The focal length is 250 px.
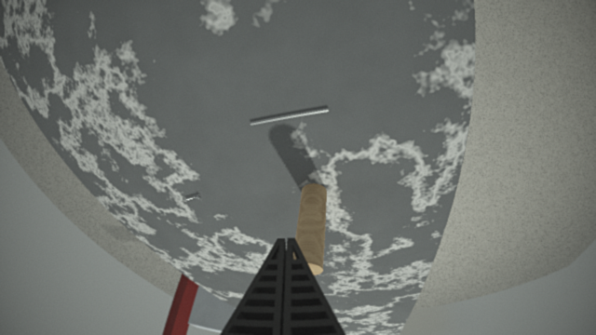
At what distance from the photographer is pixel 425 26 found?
12.2 centimetres

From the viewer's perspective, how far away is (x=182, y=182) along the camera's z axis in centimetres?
25.2

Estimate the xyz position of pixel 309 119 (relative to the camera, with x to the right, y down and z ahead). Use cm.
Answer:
(0.9, -3.6, 18.2)

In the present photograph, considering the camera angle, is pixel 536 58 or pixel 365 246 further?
pixel 536 58

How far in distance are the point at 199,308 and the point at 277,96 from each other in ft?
6.09

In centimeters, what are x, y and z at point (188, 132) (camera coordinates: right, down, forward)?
(-9.6, -3.1, 20.3)

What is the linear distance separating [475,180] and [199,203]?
171.5cm

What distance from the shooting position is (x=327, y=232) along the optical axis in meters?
0.28

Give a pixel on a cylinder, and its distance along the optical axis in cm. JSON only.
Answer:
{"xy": [312, 225], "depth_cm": 19.6}

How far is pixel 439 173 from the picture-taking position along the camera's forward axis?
0.20m

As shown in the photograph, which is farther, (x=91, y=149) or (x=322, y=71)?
(x=91, y=149)

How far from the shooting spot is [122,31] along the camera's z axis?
0.14m

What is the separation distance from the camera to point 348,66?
0.491 ft

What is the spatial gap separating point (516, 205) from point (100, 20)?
2454mm

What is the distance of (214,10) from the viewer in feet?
0.43

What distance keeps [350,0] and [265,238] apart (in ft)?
0.92

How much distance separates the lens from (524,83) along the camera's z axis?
865mm

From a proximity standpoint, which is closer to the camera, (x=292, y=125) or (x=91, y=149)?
(x=292, y=125)
